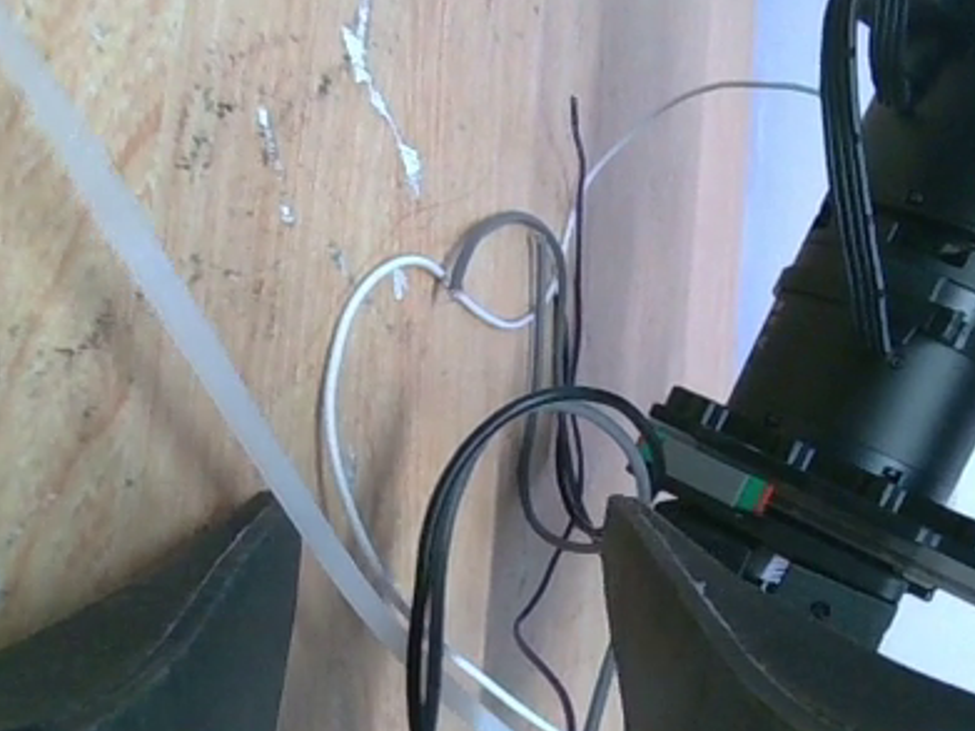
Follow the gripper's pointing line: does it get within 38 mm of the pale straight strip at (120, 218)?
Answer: No
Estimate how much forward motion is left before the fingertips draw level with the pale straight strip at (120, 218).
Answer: Around 15 mm forward.
